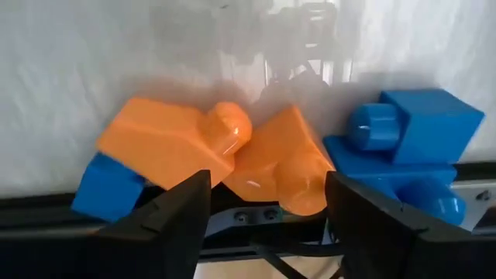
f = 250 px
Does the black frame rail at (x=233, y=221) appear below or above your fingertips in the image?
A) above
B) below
B) below
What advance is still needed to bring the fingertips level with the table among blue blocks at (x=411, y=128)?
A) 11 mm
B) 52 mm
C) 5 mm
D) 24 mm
D) 24 mm
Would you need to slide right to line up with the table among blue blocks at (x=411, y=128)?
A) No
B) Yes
B) Yes
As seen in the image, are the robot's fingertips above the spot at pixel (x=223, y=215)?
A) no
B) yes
B) yes
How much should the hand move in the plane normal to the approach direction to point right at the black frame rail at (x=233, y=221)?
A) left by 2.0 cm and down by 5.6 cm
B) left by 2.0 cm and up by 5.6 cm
A) left by 2.0 cm and down by 5.6 cm
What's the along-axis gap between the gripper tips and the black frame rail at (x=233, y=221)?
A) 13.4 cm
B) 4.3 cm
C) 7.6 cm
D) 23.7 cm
B) 4.3 cm
